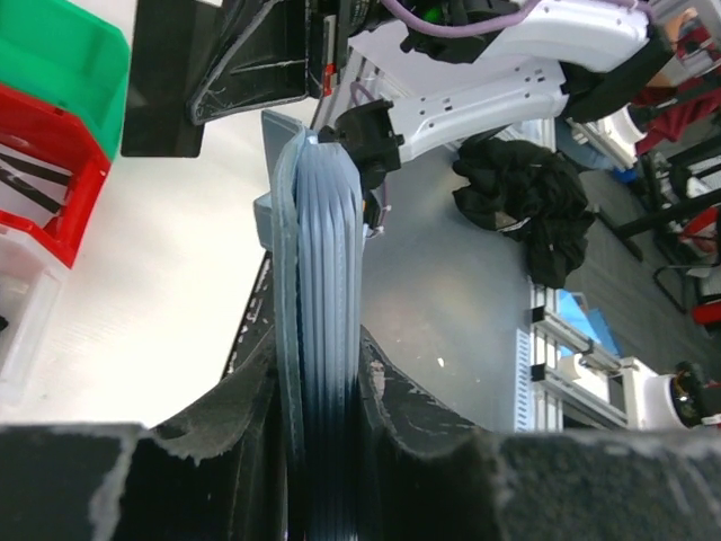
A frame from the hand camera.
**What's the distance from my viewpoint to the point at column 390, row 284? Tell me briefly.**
Close to 27.7 inches.

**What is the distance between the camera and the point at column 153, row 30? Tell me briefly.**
9.5 inches or so.

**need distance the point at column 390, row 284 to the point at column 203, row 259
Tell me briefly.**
Roughly 10.9 inches.

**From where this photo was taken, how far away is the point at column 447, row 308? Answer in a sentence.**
The depth is 30.2 inches.

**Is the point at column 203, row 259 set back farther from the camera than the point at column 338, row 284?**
yes

